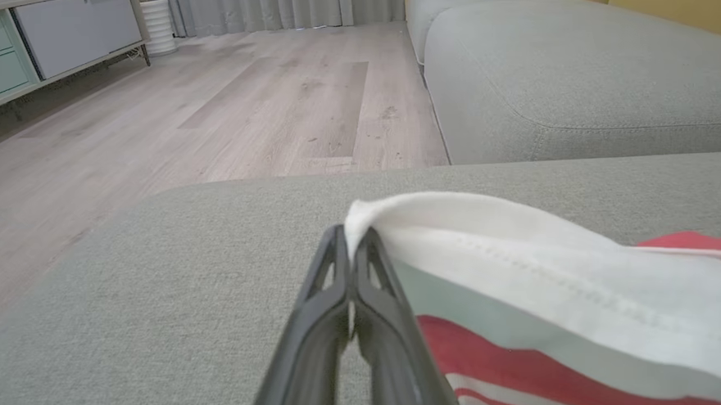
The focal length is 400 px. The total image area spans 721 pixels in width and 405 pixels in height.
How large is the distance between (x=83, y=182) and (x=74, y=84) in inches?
62.14

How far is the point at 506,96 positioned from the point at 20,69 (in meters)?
2.038

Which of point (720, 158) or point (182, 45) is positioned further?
point (182, 45)

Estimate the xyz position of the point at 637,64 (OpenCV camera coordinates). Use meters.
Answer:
(0.422, -0.212, 0.610)

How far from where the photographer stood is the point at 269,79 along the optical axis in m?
2.069

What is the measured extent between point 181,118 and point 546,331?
1.808 meters

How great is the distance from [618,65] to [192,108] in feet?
5.416

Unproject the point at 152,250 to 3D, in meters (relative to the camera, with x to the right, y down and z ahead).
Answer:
(-0.153, 0.036, 0.289)

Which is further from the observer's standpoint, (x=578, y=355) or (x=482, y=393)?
(x=482, y=393)

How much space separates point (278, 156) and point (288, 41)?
1.994m

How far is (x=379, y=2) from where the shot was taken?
3.346 metres

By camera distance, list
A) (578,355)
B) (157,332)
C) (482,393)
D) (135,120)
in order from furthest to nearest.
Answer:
(135,120) → (157,332) → (482,393) → (578,355)

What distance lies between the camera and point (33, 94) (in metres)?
2.196

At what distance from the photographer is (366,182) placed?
0.352 metres

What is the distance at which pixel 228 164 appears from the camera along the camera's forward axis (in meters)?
1.254

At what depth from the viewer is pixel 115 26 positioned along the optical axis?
7.486ft

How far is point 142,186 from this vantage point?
3.829 feet

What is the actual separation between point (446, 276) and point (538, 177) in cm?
26.4

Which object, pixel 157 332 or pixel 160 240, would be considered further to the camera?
pixel 160 240

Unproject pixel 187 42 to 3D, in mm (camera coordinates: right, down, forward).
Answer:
(-1445, -1336, 3274)

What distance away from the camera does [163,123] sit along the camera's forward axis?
64.25 inches

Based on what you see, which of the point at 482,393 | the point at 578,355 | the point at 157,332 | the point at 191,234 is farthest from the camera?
the point at 191,234

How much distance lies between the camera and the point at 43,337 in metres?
0.228
